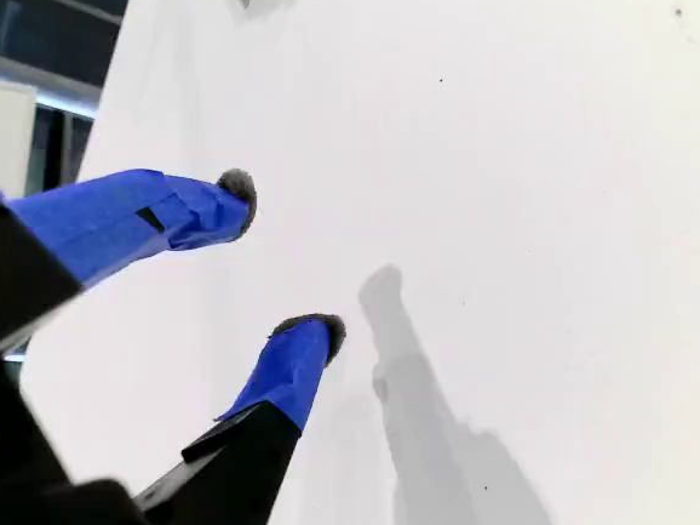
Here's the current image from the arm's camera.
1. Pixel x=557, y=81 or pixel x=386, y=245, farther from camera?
pixel x=386, y=245
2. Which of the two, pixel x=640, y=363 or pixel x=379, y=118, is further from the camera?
pixel x=379, y=118
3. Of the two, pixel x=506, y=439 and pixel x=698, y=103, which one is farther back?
pixel x=506, y=439
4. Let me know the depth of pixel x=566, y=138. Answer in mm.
roughly 113 mm
